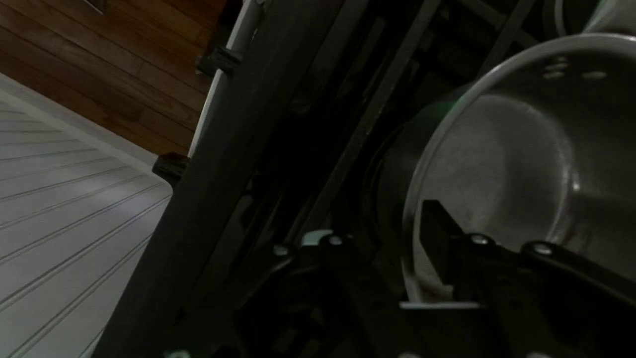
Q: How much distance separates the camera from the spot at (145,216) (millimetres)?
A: approximately 698 millimetres
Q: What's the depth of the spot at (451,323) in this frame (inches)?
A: approximately 4 inches
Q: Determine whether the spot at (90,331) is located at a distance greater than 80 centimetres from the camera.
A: no
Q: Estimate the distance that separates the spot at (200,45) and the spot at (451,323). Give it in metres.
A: approximately 1.19 metres
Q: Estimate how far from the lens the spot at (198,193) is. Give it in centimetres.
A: approximately 21 centimetres
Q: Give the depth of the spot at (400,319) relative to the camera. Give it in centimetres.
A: approximately 8 centimetres
